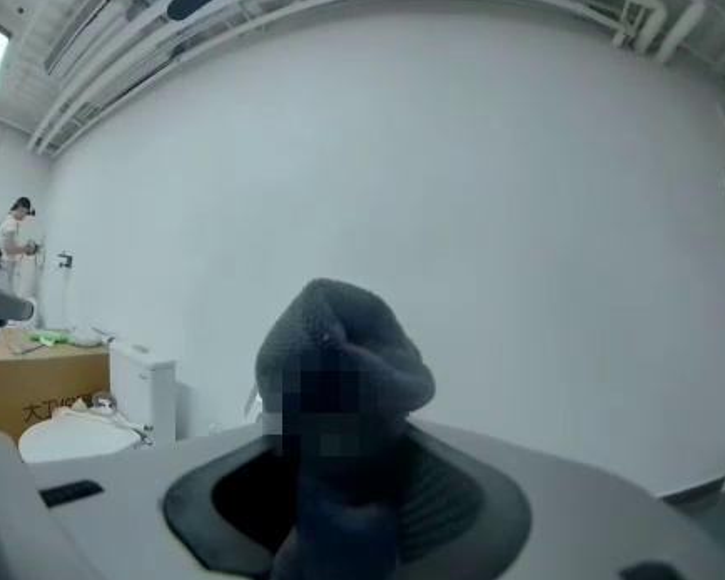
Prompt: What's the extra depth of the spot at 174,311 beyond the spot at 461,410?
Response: 268 millimeters behind.

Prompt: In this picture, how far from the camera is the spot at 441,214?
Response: About 758 millimeters from the camera.

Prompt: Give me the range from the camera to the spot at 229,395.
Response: It's roughly 846 millimeters from the lens.

